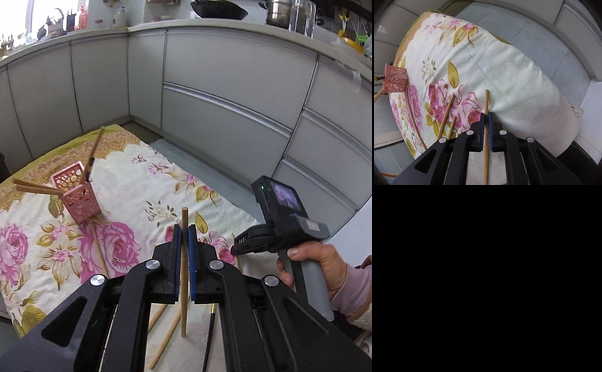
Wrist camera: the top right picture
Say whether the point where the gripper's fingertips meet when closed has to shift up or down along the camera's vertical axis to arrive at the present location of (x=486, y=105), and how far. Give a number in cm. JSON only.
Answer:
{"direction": "up", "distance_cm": 2.1}

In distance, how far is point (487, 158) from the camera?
0.416 ft

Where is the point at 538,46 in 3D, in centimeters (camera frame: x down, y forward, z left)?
(-26.2, 37.0, -28.8)

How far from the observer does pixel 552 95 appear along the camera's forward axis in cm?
9.7

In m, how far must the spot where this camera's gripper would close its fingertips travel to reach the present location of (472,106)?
0.03

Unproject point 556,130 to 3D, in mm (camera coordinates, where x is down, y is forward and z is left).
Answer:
(54, 92, -106)

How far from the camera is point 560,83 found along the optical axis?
34.1 cm

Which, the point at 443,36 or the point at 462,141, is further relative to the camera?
the point at 443,36

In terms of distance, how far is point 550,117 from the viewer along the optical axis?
97 mm

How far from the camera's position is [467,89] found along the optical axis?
137 mm

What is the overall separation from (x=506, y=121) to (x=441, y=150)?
9.1 centimetres

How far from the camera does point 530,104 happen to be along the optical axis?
10.7cm

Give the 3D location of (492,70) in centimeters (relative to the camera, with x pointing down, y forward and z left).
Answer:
(-3.5, 12.3, -0.9)

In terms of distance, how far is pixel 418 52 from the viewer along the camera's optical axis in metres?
0.20

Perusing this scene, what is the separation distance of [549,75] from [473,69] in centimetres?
41.9

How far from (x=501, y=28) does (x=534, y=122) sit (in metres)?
0.55

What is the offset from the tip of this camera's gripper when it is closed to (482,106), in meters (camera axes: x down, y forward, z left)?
(-0.018, 0.000, 0.007)

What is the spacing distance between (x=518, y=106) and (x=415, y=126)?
0.29 m

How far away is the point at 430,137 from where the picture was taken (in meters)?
0.17

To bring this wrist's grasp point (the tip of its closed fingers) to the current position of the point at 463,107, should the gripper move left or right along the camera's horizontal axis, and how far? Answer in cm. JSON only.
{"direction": "left", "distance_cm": 3.8}

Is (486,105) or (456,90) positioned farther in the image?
(456,90)

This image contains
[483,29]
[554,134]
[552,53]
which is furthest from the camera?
[552,53]

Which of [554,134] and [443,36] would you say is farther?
[443,36]

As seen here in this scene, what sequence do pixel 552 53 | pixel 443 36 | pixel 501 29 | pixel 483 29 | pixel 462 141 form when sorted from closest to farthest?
pixel 462 141 < pixel 483 29 < pixel 443 36 < pixel 552 53 < pixel 501 29

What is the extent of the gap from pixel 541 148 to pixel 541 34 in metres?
0.58

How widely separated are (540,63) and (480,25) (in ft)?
1.50

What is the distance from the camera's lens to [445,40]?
6.11 inches
